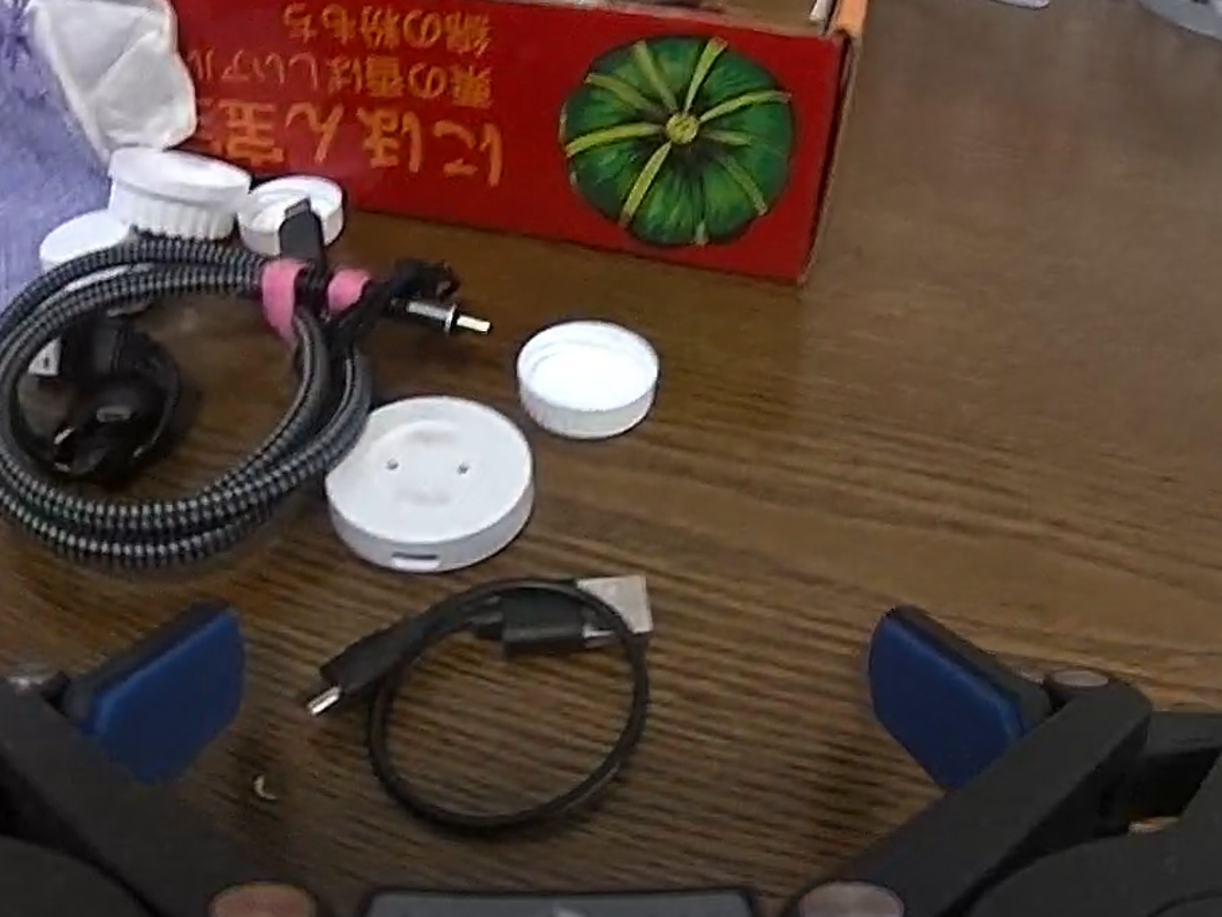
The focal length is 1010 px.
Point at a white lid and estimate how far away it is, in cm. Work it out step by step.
Pixel: (587, 379)
Edge pixels: (516, 381), (658, 381)
Size in the image = 658 − 516 = 142 px
Real size ≈ 3.0 cm
Distance = focal length × real size / size in the image = 1010 × 3.0 / 142 = 21.3 cm
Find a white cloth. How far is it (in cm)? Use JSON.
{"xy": [109, 49], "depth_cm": 25.9}
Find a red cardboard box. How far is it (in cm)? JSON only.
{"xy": [506, 123], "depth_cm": 25.3}
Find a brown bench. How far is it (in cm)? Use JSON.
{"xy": [1031, 379], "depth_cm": 23.3}
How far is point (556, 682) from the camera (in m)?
0.17
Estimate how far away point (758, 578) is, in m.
0.18
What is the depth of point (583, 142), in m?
0.25
